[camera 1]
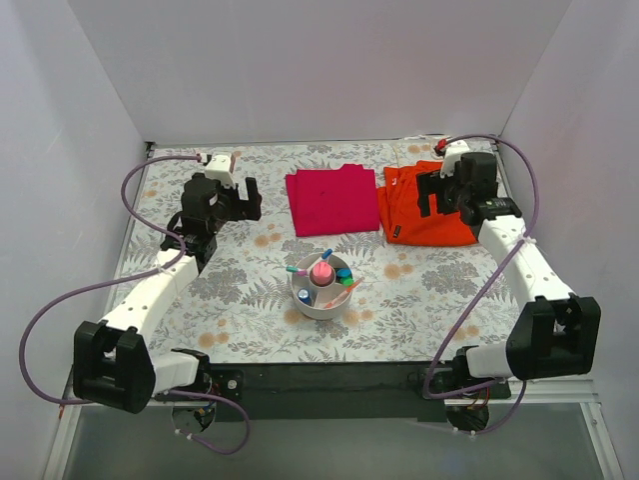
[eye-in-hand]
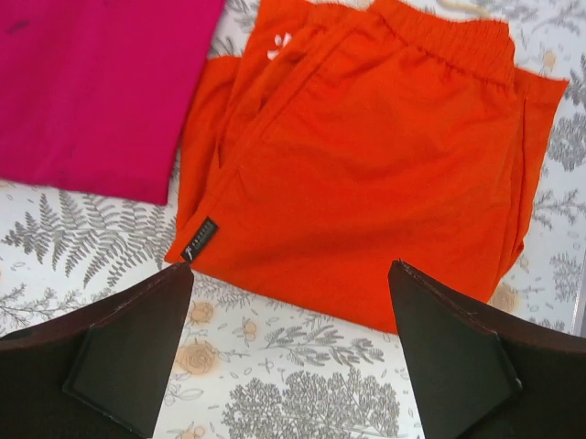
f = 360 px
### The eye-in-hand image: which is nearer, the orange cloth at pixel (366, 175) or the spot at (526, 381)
the spot at (526, 381)

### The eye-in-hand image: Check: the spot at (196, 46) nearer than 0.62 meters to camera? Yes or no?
yes

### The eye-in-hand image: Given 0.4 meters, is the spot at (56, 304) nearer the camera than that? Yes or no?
yes

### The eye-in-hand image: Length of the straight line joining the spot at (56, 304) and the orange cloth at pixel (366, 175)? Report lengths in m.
around 0.288 meters

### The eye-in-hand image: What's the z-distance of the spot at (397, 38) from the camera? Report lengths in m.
around 0.306 meters

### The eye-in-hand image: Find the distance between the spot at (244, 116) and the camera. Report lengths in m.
around 0.303 meters

